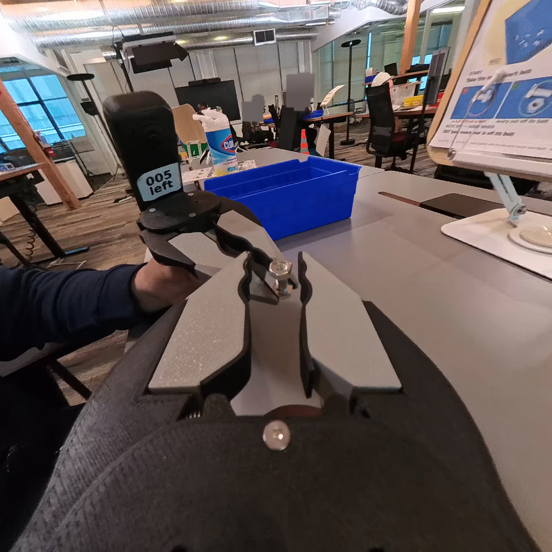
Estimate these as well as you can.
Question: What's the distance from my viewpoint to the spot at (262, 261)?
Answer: I'd say 0.176 m.

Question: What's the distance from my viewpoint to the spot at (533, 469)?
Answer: I'd say 0.150 m.

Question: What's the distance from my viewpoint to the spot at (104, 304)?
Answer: I'd say 0.290 m.

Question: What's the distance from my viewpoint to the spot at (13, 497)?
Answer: I'd say 0.209 m.

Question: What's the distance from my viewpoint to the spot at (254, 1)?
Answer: I'd say 4.356 m.

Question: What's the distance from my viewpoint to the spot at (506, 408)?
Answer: I'd say 0.179 m.

